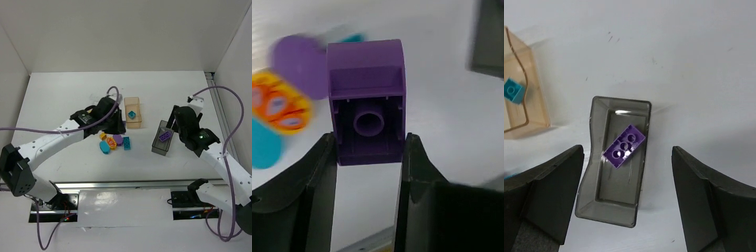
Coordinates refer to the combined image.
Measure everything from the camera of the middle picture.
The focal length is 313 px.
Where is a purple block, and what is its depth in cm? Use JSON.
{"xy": [368, 94], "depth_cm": 12.3}
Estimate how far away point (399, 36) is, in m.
0.309
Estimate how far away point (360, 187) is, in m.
0.332
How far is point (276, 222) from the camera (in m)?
0.061
